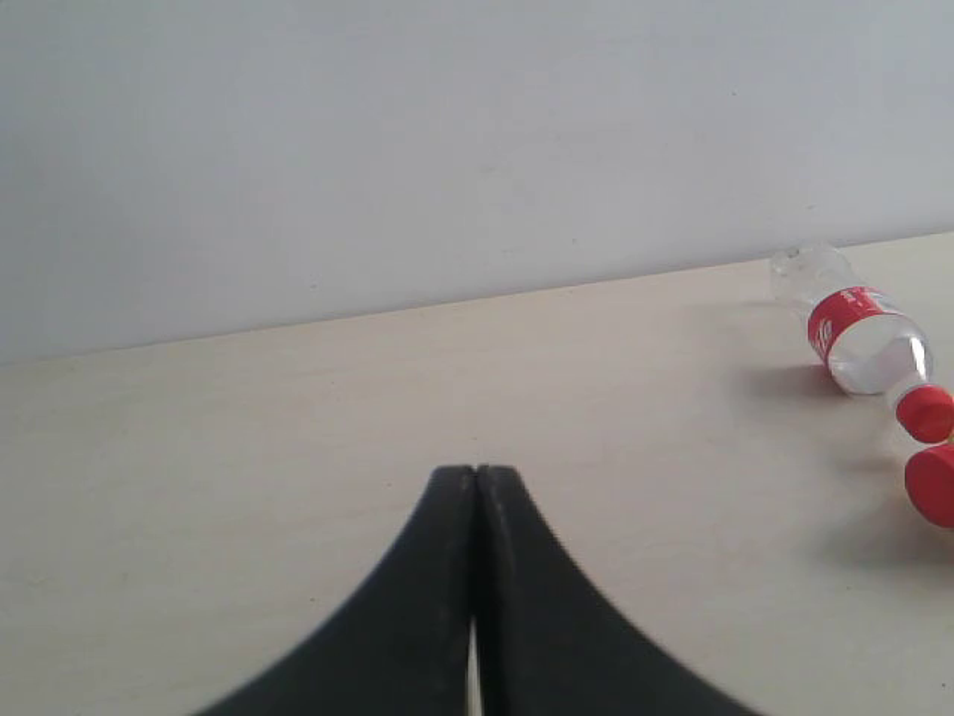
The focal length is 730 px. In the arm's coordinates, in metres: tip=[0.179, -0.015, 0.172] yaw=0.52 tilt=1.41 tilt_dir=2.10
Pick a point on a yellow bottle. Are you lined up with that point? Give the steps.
Yellow bottle: at (935, 481)
Where the gripper would land if it went straight down: below the picture
Error right in the picture ~ 0.218 m
Error up in the picture ~ 0.199 m
Picture right, in the arm's axes = (cos(yaw), sin(yaw)) = (cos(0.52), sin(0.52)) = (0.868, 0.497)
Picture up, in the arm's axes = (-sin(yaw), cos(yaw)) = (-0.497, 0.868)
Move = error right * picture right + error up * picture up = 0.218 * (0.868, 0.497) + 0.199 * (-0.497, 0.868) = (0.090, 0.281) m
Goal = tip + move = (0.179, -0.015) + (0.090, 0.281) = (0.269, 0.266) m
Distance to move = sqrt(0.090**2 + 0.281**2) = 0.295 m
Lined up (within 0.02 m)? 0.295 >= 0.02, so no
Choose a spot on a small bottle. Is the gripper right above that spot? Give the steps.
Small bottle: at (863, 337)
Where the gripper would land if it went straight down: below the picture
Error right in the picture ~ 0.239 m
Error up in the picture ~ 0.327 m
Picture right, in the arm's axes = (cos(yaw), sin(yaw)) = (cos(0.52), sin(0.52)) = (0.868, 0.497)
Picture up, in the arm's axes = (-sin(yaw), cos(yaw)) = (-0.497, 0.868)
Move = error right * picture right + error up * picture up = 0.239 * (0.868, 0.497) + 0.327 * (-0.497, 0.868) = (0.045, 0.403) m
Goal = tip + move = (0.179, -0.015) + (0.045, 0.403) = (0.224, 0.388) m
Distance to move = sqrt(0.045**2 + 0.403**2) = 0.406 m
Lined up (within 0.02 m)? 0.406 >= 0.02, so no
